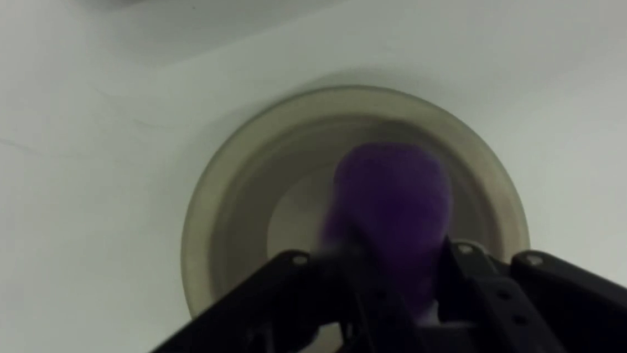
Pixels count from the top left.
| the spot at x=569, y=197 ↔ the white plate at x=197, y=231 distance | 20.0 centimeters |
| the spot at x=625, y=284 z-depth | 21.9 centimeters |
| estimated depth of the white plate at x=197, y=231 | 21.7 centimeters |
